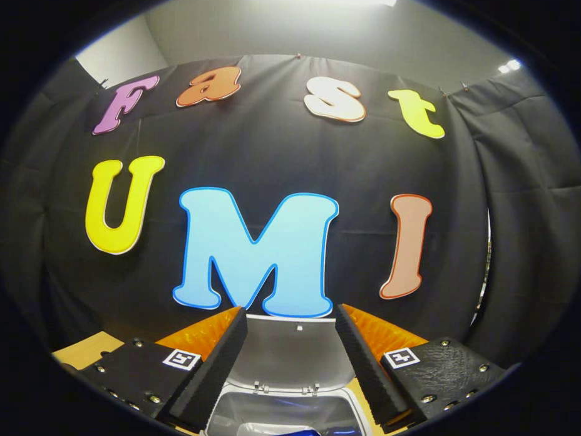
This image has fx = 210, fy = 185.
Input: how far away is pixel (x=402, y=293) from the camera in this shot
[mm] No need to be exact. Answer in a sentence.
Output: The z-distance from the camera to pixel (x=402, y=293) is 420 mm.
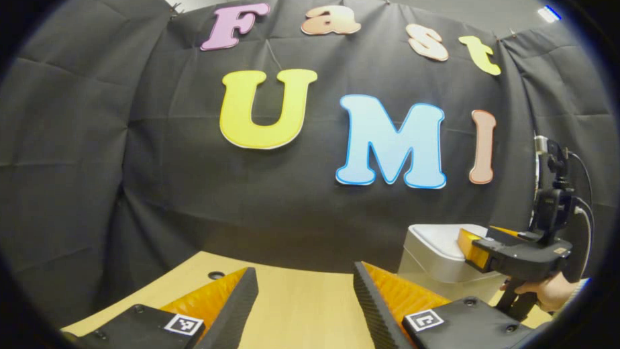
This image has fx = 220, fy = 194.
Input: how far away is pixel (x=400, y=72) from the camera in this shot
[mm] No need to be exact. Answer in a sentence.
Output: The z-distance from the camera to pixel (x=400, y=72) is 750 mm.
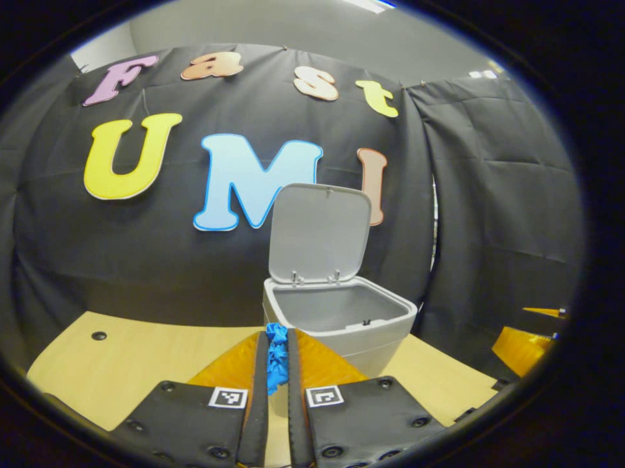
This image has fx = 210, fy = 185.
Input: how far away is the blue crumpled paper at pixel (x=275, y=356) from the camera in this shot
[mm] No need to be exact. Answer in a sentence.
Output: The z-distance from the camera to the blue crumpled paper at pixel (x=275, y=356) is 102 mm.
